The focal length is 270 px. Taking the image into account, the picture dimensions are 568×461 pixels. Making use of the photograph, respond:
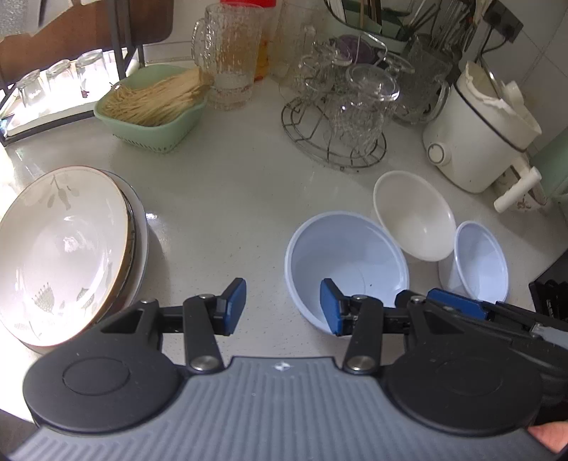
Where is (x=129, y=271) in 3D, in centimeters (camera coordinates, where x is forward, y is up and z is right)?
(19.4, -4.0, -12.8)

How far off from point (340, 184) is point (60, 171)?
345 millimetres

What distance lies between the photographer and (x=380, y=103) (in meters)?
0.260

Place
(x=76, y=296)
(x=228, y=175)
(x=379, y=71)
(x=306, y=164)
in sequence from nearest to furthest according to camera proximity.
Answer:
(x=76, y=296), (x=379, y=71), (x=228, y=175), (x=306, y=164)

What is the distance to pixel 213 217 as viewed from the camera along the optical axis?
0.280 metres

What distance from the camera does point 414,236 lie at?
0.322 m

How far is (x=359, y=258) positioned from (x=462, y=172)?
0.272m

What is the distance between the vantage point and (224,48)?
312mm

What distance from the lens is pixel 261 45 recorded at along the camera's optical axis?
378 millimetres

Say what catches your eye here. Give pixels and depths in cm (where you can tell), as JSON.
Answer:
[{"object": "small pale blue bowl", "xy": [481, 261], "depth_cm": 31.0}, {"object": "white bowl", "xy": [413, 214], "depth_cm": 33.1}, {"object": "white counter", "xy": [220, 199], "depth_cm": 29.4}, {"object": "glass pitcher", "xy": [228, 52]}, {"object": "white electric pot", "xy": [477, 131], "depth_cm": 30.8}, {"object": "large pale blue bowl", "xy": [344, 258], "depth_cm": 26.9}]

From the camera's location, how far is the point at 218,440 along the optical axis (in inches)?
1.39

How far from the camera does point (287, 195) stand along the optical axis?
0.313 meters

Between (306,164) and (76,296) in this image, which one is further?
(306,164)

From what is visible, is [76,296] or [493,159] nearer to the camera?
[76,296]

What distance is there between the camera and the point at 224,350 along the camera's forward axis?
0.213 meters

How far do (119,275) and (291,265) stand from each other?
0.467ft

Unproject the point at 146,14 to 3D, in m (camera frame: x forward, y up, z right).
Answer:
(0.279, 0.329, -0.217)

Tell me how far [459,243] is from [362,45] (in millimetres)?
302
